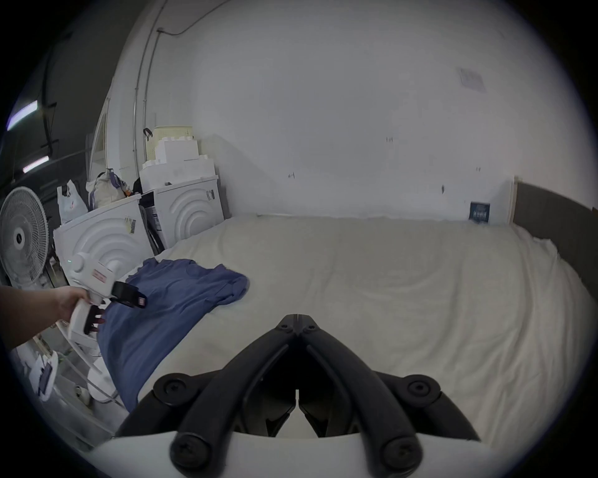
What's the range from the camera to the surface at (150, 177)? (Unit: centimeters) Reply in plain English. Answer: Relative to the camera, the surface at (150, 177) sits at a depth of 76.5 cm.
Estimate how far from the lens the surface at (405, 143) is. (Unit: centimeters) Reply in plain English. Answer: The range from the camera to the surface at (405, 143) is 80.8 cm.
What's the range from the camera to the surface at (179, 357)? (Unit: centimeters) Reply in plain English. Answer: The estimated depth of the surface at (179, 357) from the camera is 23.8 cm.
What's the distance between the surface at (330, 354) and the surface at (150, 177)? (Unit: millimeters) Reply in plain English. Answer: The surface at (330, 354) and the surface at (150, 177) are 1210 mm apart.
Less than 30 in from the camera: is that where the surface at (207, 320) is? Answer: yes
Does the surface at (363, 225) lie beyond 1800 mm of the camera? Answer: no
